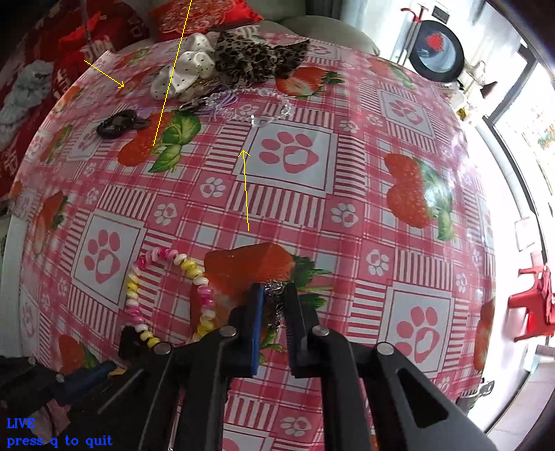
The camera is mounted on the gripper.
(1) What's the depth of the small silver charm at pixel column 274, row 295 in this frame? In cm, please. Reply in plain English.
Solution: The camera is 12.5 cm from the small silver charm at pixel column 274, row 295.
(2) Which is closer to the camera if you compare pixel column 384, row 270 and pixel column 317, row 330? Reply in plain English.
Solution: Pixel column 317, row 330 sits closer.
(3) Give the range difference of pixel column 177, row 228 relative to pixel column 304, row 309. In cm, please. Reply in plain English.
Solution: Pixel column 177, row 228 is 4.6 cm farther back.
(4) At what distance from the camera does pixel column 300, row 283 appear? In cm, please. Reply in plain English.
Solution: Depth: 13.1 cm.
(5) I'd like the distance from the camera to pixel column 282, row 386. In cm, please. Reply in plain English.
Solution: Pixel column 282, row 386 sits about 11.0 cm away.
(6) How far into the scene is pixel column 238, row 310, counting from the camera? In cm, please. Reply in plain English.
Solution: Depth: 9.6 cm.
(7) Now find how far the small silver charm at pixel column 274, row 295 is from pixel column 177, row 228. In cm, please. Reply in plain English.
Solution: The distance is about 8.2 cm.
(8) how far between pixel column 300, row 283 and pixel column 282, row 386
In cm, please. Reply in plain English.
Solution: Estimated: 6.8 cm.
